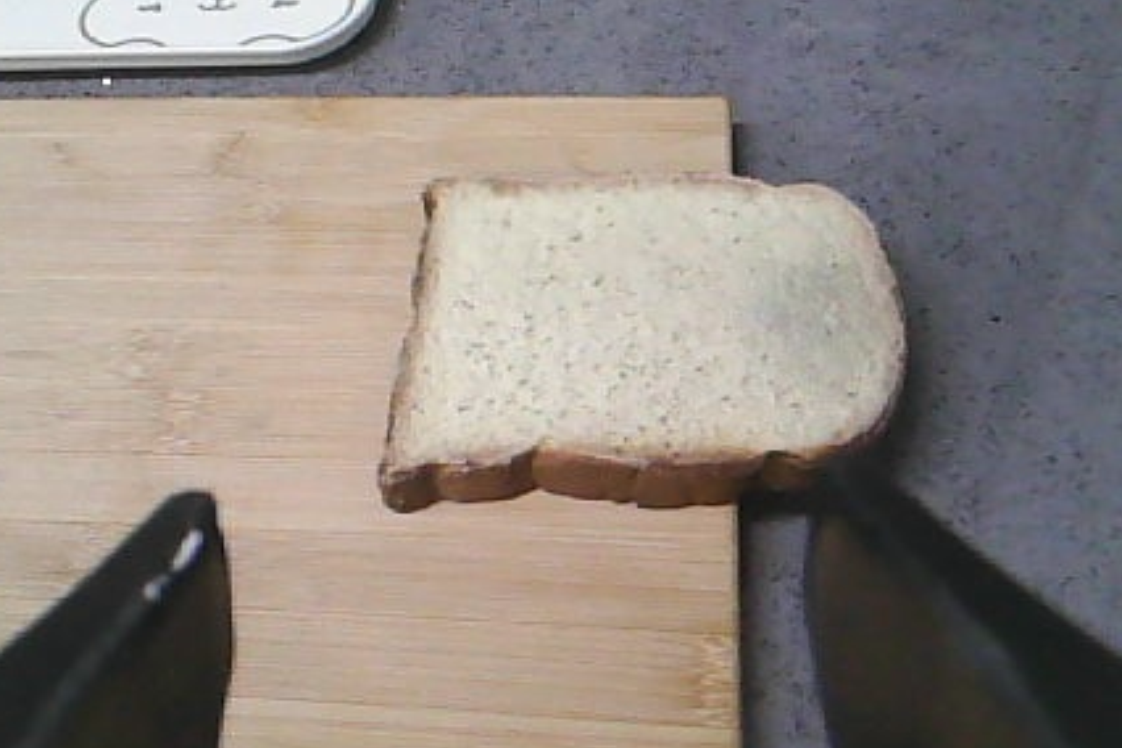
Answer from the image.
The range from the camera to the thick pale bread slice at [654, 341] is 0.36 m.
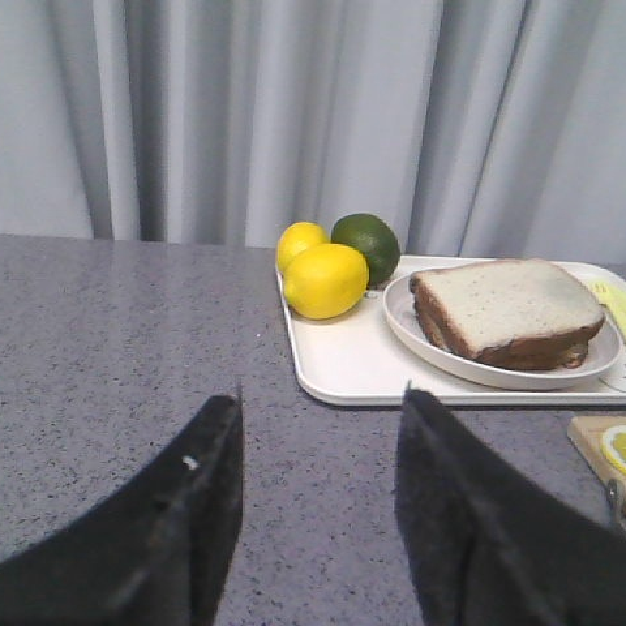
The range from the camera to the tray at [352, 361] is 0.51 m.
